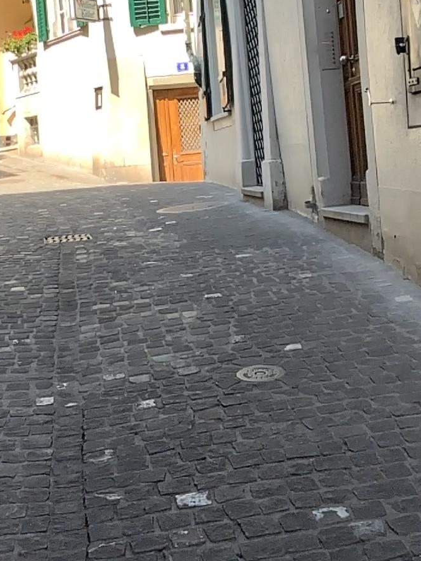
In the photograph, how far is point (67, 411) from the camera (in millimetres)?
3797

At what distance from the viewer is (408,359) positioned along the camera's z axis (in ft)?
13.3

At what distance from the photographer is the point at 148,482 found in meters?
3.16

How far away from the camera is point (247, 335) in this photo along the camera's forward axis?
15.0 feet

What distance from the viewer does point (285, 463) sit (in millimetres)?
3205
